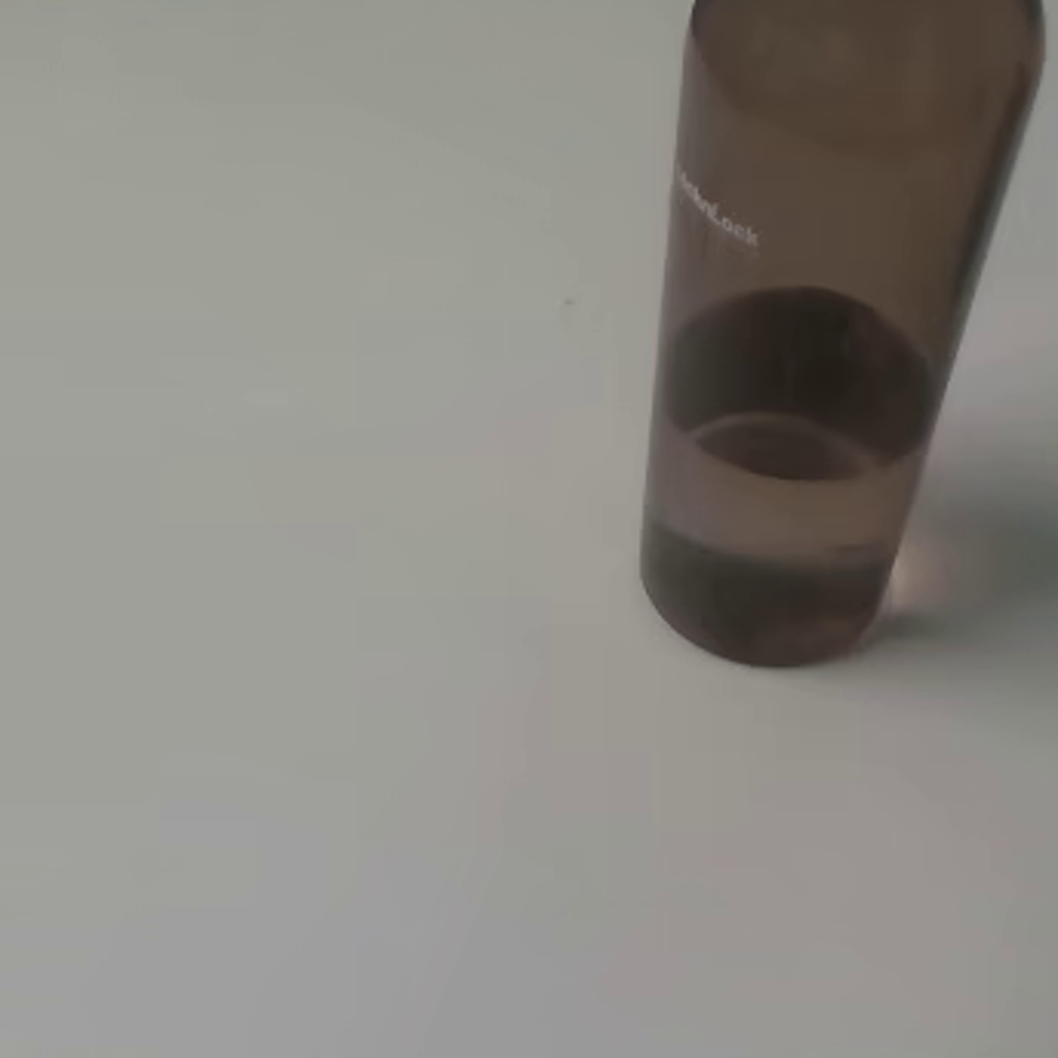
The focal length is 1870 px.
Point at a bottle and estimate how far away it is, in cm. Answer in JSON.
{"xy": [865, 47], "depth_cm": 33.4}
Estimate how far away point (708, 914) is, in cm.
41.5
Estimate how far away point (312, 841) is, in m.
0.43
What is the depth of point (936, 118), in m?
0.34
